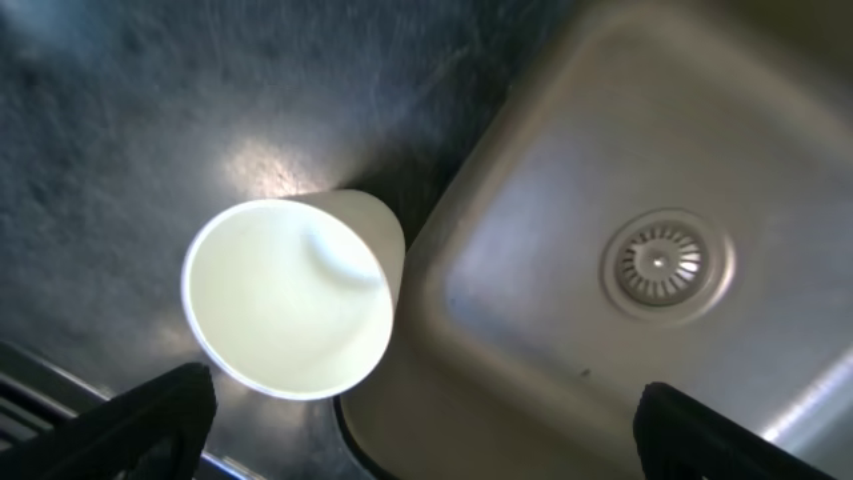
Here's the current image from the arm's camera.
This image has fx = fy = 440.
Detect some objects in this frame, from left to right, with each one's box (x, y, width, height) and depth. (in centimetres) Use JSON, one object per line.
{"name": "white cup", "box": [181, 191, 224, 209], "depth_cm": 20.6}
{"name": "stainless steel sink", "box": [343, 0, 510, 479], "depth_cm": 36.5}

